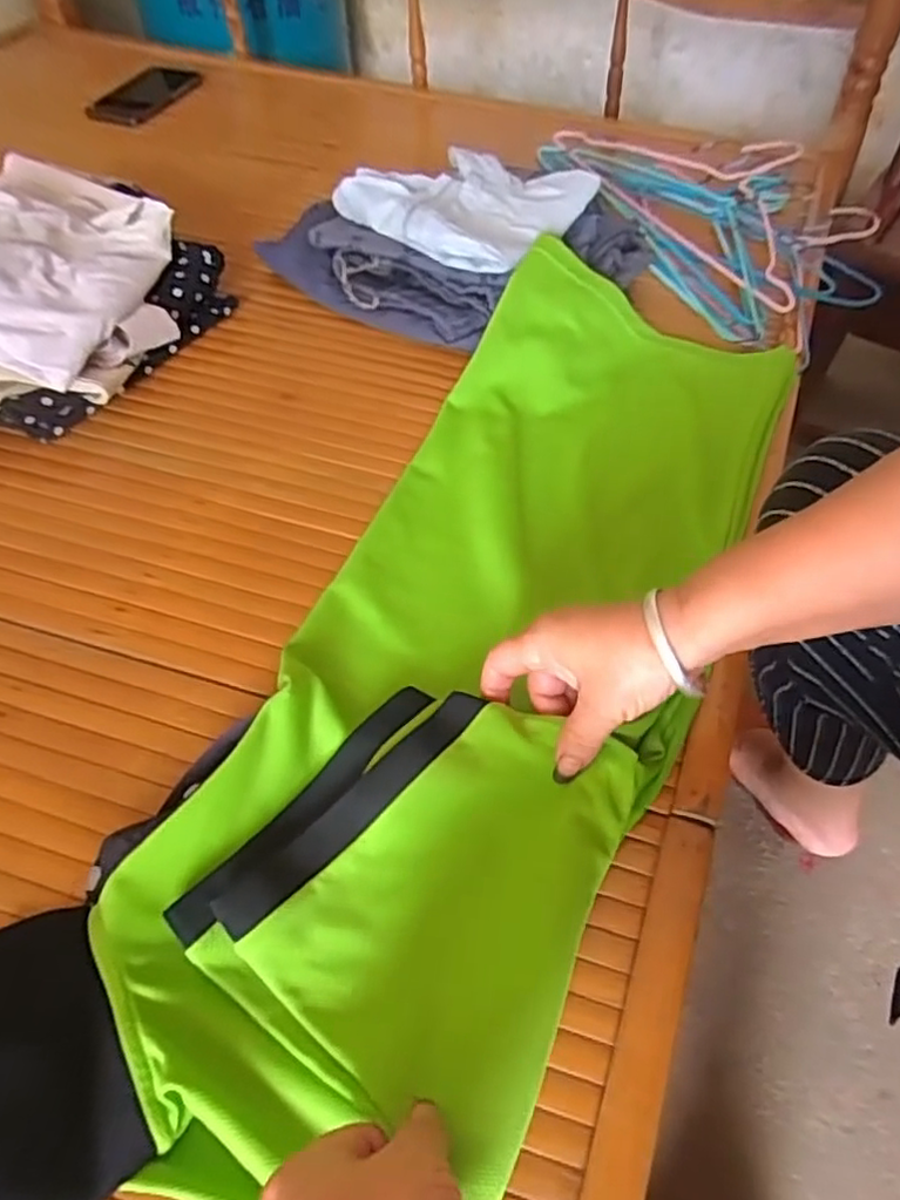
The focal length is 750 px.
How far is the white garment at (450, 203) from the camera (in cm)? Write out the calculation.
Endpoints: (335, 188), (570, 228)
Actual span: about 21.3 cm
Apparent span = sqrt((570 - 335)^2 + (228 - 188)^2) = 238 px
Depth = focal length * actual span / apparent span = 750 * 21.3 / 238 = 67.1 cm
